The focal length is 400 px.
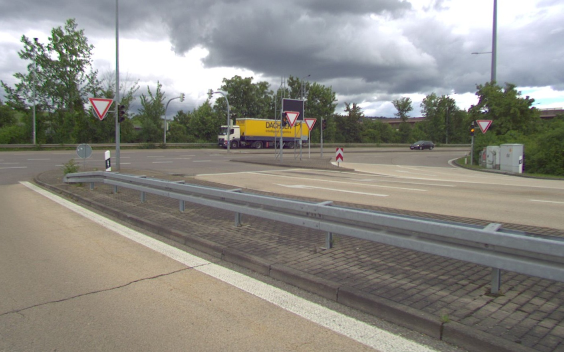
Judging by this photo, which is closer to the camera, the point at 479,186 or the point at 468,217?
the point at 468,217

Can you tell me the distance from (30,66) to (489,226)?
4871 cm

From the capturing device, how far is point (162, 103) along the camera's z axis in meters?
52.0

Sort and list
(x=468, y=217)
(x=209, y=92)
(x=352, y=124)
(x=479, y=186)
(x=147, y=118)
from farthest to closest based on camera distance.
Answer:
(x=352, y=124) → (x=147, y=118) → (x=209, y=92) → (x=479, y=186) → (x=468, y=217)

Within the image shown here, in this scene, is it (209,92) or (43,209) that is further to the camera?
(209,92)

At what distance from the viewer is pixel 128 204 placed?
9153mm

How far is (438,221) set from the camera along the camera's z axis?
270 inches

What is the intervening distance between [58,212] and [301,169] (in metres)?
15.4

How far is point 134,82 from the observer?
4981cm

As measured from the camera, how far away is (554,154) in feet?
78.8

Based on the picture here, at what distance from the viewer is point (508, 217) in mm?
7985

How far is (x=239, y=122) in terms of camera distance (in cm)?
5436

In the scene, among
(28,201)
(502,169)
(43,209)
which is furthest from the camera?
(502,169)

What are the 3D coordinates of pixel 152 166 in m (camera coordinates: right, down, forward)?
(-7.99, -0.56, 24.12)

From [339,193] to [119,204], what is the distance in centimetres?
626

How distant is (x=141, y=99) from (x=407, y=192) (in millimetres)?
44813

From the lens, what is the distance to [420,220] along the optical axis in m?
6.90

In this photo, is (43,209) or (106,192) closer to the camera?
(43,209)

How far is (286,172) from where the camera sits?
20504mm

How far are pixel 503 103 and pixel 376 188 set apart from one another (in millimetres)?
26917

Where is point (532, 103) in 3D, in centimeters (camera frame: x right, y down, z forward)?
(2077, -587, 3416)

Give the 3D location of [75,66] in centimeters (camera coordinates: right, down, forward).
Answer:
(-2315, -1193, 4267)

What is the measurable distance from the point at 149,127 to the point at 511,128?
38.6 m
